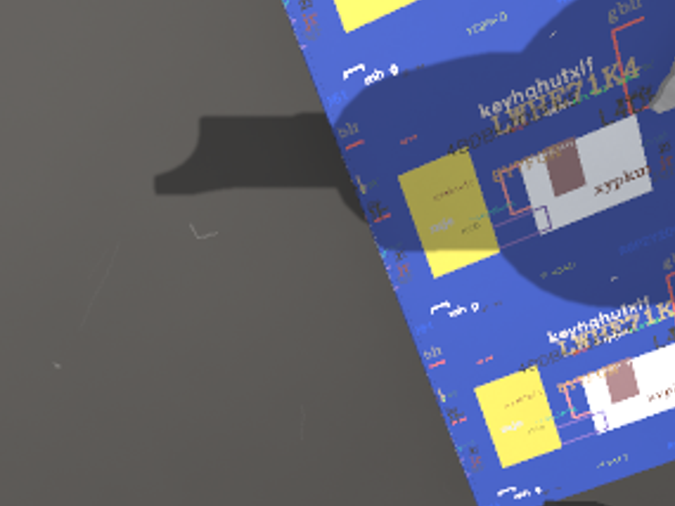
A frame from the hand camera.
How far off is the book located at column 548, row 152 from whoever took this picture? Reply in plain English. The book located at column 548, row 152 is at a depth of 21.8 centimetres.
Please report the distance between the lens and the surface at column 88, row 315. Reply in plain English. The z-distance from the camera to the surface at column 88, row 315 is 22.8 centimetres.
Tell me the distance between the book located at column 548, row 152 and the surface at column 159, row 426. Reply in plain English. The 3D distance between the book located at column 548, row 152 and the surface at column 159, row 426 comes to 11.6 centimetres.
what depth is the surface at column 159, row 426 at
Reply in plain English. The estimated depth of the surface at column 159, row 426 from the camera is 24.4 centimetres.
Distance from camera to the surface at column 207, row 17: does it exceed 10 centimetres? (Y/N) Y
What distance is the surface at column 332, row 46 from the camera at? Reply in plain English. Relative to the camera, the surface at column 332, row 46 sits at a depth of 20.1 centimetres.
